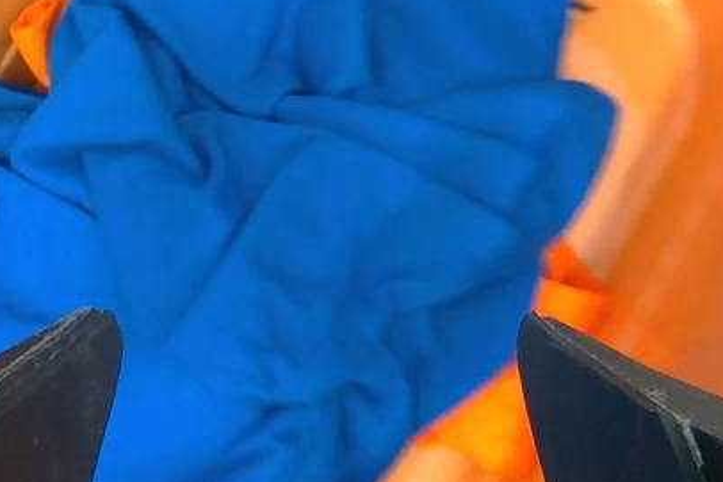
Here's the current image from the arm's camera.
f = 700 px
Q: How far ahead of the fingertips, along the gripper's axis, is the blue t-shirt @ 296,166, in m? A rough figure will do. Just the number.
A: 0.09
